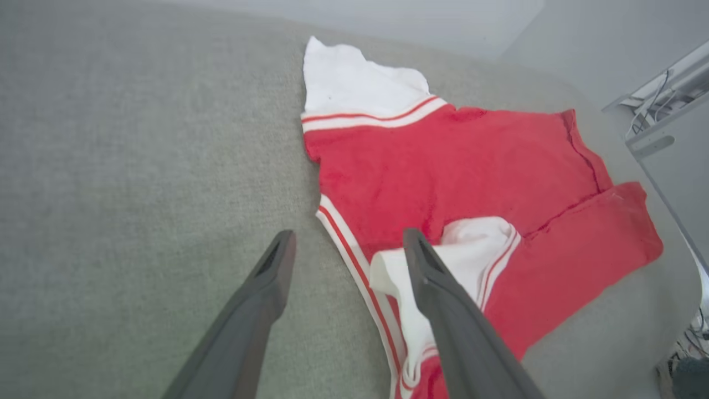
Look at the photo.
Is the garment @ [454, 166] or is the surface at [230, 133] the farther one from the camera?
garment @ [454, 166]

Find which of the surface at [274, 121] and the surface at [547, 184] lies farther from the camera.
surface at [547, 184]

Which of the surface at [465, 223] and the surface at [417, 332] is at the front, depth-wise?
surface at [417, 332]

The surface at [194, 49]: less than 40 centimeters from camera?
yes

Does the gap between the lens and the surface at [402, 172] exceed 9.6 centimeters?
yes

